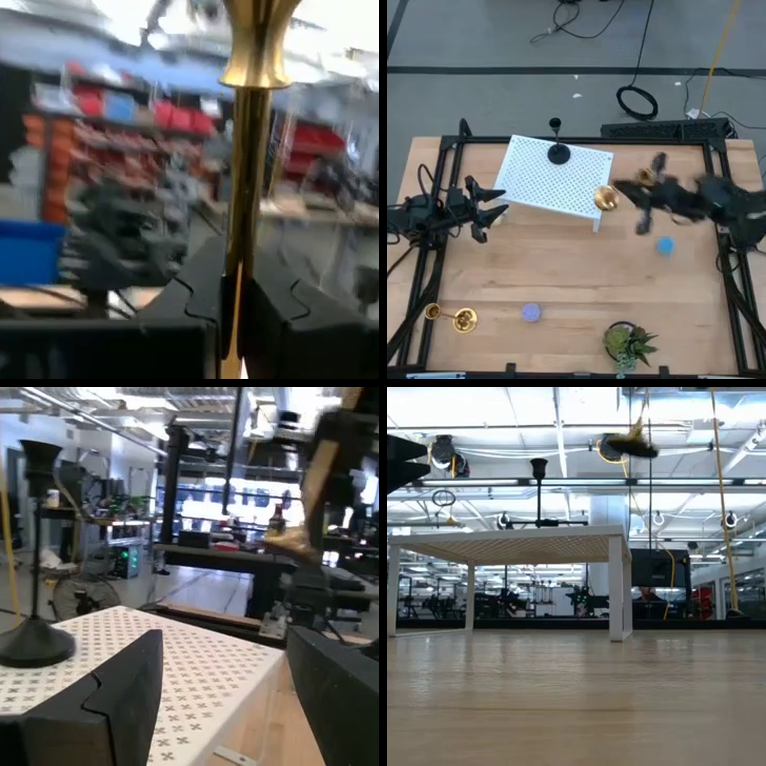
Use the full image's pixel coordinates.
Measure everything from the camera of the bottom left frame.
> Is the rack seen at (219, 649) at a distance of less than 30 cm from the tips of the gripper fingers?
Yes.
